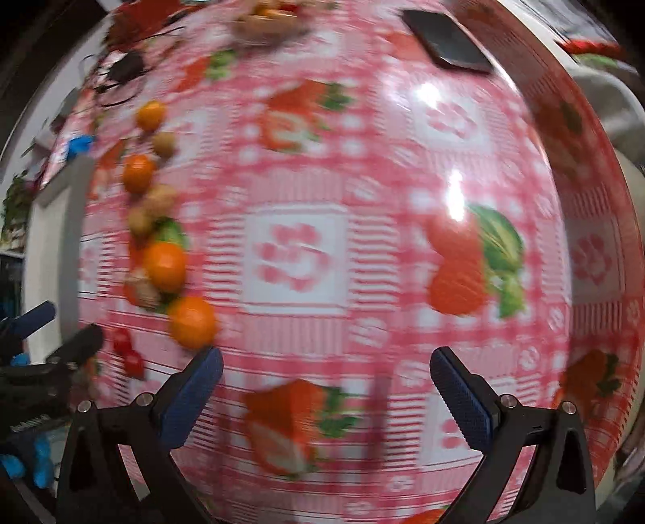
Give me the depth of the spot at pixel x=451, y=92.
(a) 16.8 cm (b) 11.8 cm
a
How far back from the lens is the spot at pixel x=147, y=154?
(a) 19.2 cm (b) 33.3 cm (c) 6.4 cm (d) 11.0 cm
a
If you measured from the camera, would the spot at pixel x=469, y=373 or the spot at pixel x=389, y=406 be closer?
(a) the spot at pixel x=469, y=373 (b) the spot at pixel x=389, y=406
a
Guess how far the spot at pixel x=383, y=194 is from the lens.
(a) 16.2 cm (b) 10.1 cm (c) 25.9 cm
a
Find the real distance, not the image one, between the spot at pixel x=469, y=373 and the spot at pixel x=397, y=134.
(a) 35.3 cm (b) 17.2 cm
b
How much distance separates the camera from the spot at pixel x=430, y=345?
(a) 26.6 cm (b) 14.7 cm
b
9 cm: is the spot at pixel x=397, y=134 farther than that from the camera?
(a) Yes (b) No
a
